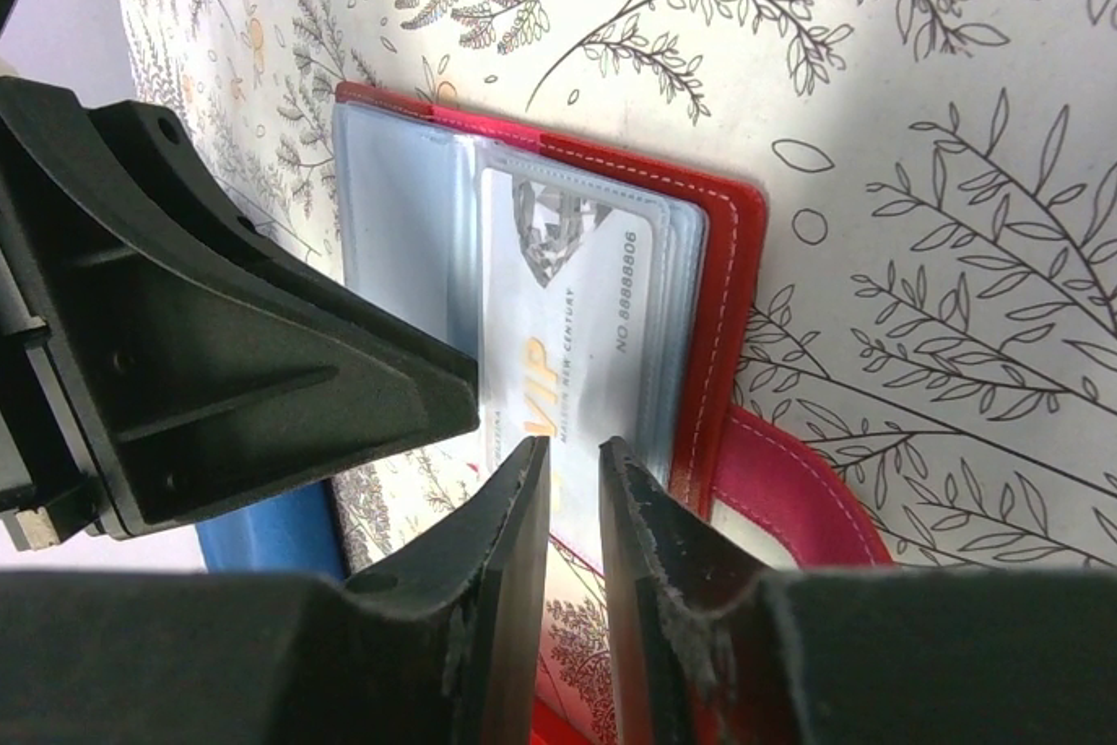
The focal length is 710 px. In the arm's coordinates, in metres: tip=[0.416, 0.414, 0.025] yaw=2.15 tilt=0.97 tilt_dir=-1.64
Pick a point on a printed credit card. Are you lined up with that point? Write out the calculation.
Printed credit card: at (568, 244)
Going straight down, the gripper lands at: (632, 425)
Error right in the image ≈ -0.010 m
Error up in the image ≈ 0.041 m
Image right, in the arm's axes = (cos(yaw), sin(yaw)) = (cos(2.15), sin(2.15)) = (-0.547, 0.837)
Image up, in the arm's axes = (-sin(yaw), cos(yaw)) = (-0.837, -0.547)
Move = error right · image right + error up · image up = -0.010 · (-0.547, 0.837) + 0.041 · (-0.837, -0.547) = (-0.029, -0.031) m
New position = tip + move = (0.416, 0.414) + (-0.029, -0.031) = (0.387, 0.383) m
Length of the move = √((-0.029)² + (-0.031)²) = 0.042 m
Lined up (within 0.02 m)? 0.042 ≥ 0.02, so no
